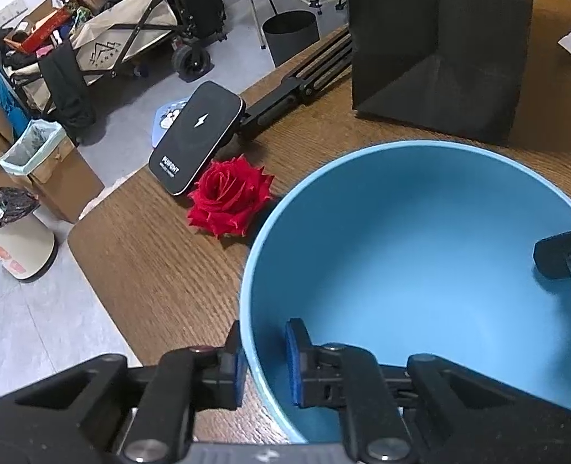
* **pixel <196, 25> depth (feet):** 6
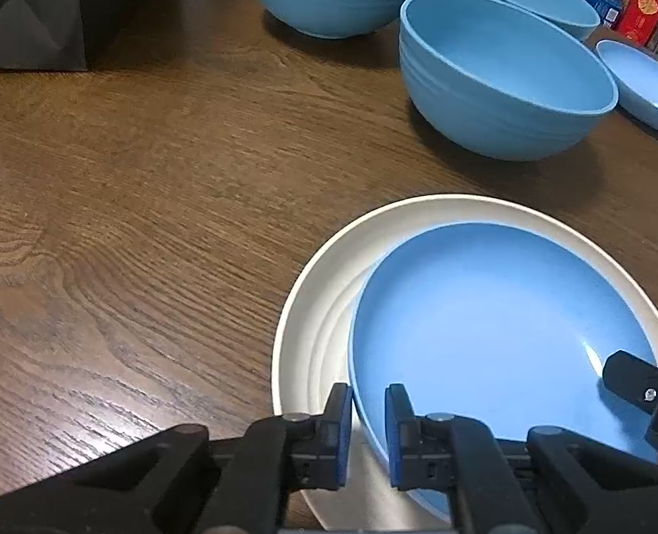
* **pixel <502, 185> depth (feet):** 1
